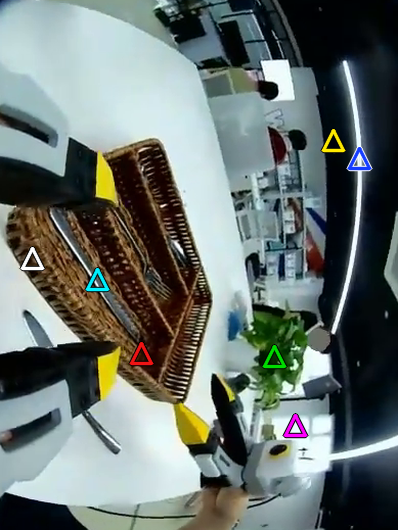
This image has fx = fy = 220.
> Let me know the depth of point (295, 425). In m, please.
about 3.234m
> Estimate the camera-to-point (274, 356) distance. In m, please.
about 0.631m
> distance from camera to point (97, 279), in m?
about 0.227m
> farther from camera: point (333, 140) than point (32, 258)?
yes
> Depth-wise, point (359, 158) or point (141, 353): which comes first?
point (141, 353)
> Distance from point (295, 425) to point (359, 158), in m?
about 5.139m
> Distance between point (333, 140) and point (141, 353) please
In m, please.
about 4.915m
